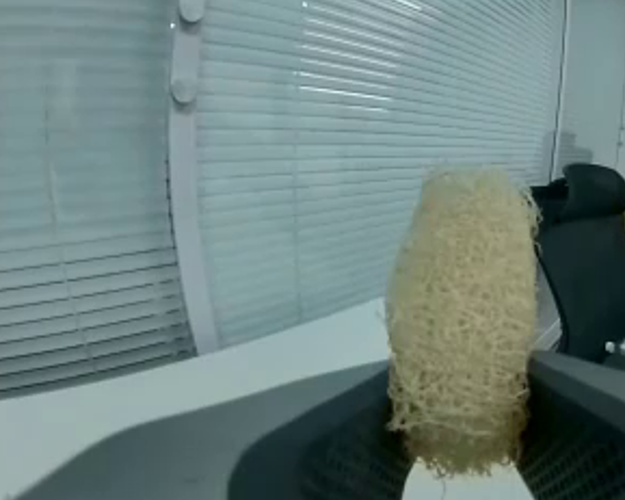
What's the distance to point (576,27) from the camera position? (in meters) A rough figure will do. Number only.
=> 0.73
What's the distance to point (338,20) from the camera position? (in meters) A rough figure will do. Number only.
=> 0.44
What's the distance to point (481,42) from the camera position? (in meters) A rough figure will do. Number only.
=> 0.57
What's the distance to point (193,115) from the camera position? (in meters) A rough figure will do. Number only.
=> 0.40
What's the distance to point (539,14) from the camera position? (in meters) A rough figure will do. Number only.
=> 0.63
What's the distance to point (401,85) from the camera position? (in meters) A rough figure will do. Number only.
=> 0.53
